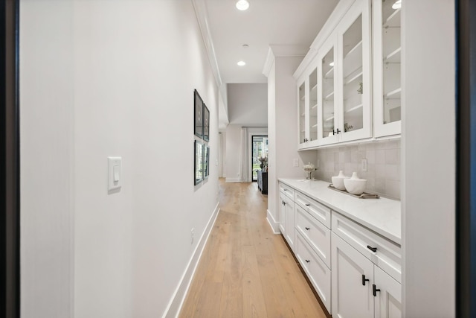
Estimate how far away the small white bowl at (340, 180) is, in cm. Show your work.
Edge pixels: (341, 170), (341, 190)
Real span ≈ 18.9 cm
Span in pixels = 190 − 170 = 20 px
Focal length ≈ 220 px
Depth = focal length × real span / span in pixels = 220 × 18.9 / 20 = 207.9 cm
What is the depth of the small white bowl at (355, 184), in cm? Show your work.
Edge pixels: (343, 181), (366, 181)
Real span ≈ 18.4 cm
Span in pixels = 366 − 343 = 23 px
Depth = focal length × real span / span in pixels = 220 × 18.4 / 23 = 176.0 cm
